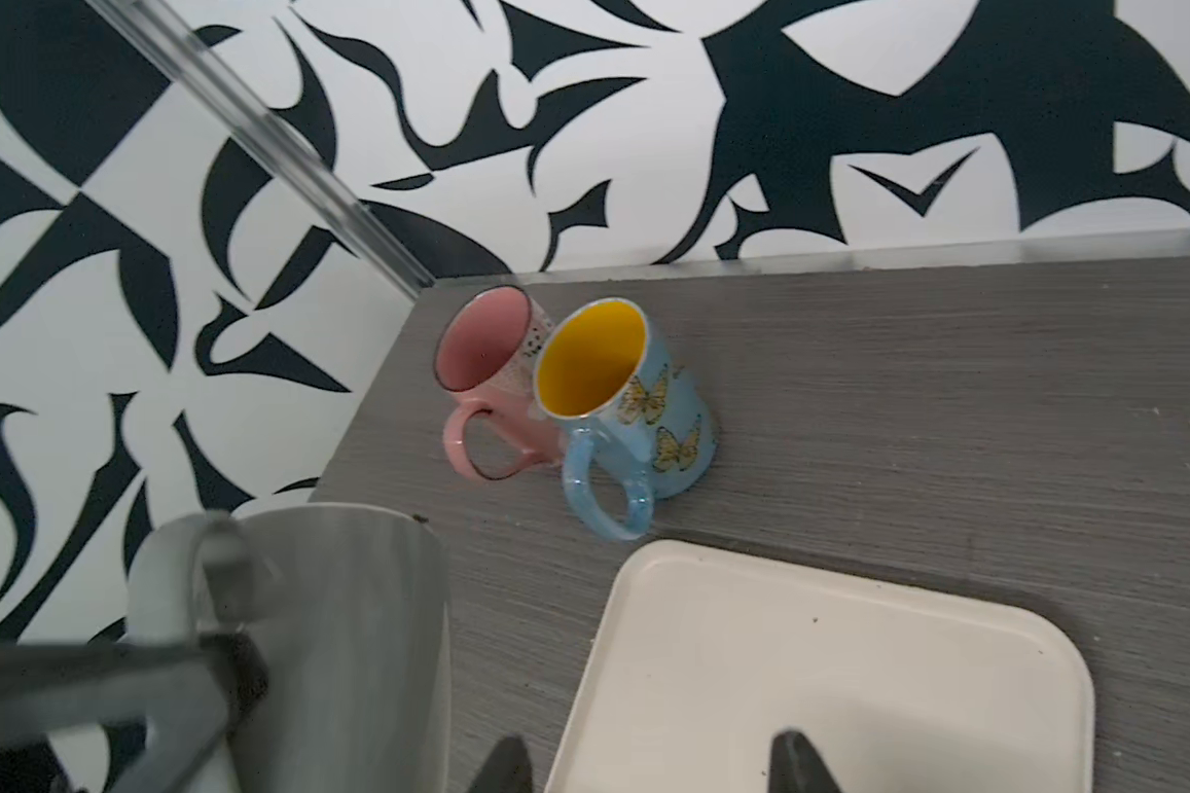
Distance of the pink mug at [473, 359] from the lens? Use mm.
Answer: 517 mm
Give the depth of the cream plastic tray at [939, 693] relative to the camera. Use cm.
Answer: 34.7 cm
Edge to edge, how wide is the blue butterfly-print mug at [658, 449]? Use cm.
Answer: 8.9 cm
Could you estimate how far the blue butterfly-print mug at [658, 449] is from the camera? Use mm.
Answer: 443 mm
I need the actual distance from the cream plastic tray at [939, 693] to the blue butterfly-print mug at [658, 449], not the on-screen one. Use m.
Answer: 0.200 m
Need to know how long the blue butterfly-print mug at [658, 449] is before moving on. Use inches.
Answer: 5.0 in
